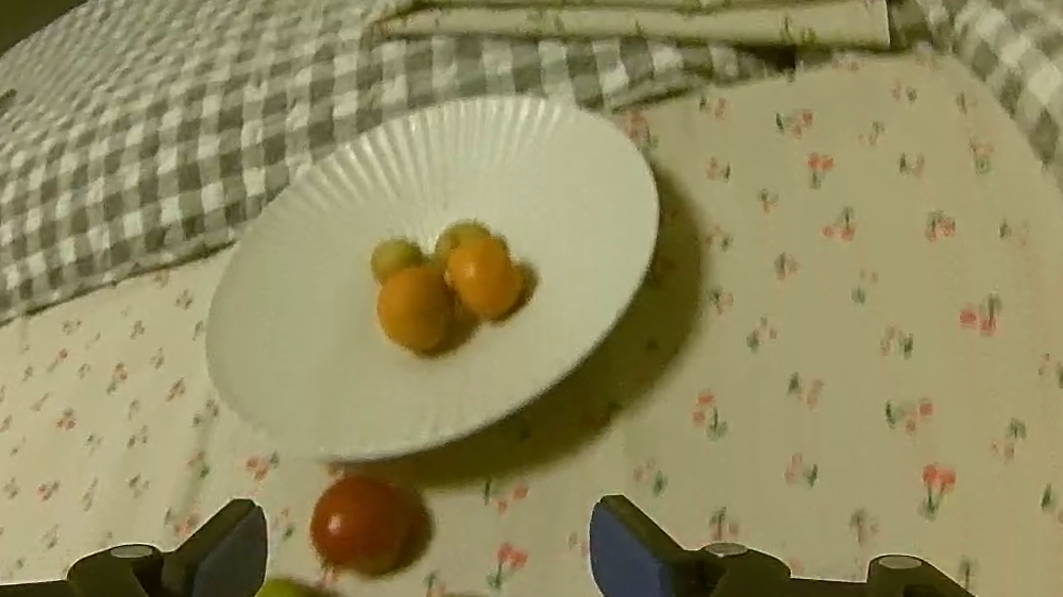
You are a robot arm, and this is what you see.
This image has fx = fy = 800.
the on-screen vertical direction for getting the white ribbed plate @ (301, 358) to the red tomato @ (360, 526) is down
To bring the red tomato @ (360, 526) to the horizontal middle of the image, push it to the right.
